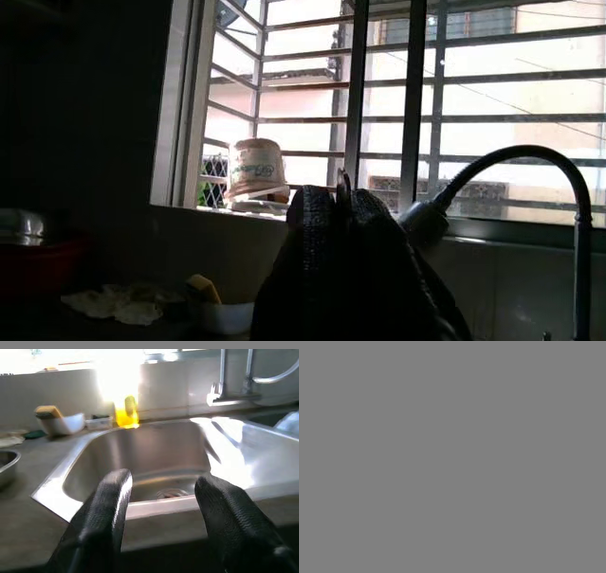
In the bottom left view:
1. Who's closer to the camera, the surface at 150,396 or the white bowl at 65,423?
The white bowl at 65,423, I think.
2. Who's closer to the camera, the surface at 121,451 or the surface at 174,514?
The surface at 174,514, I think.
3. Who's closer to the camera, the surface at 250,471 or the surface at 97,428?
The surface at 250,471, I think.
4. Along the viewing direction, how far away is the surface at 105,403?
Estimated at 0.640 m.
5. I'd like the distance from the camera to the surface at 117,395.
0.588 m from the camera.
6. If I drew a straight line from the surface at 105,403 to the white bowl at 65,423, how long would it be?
Close to 0.160 m.
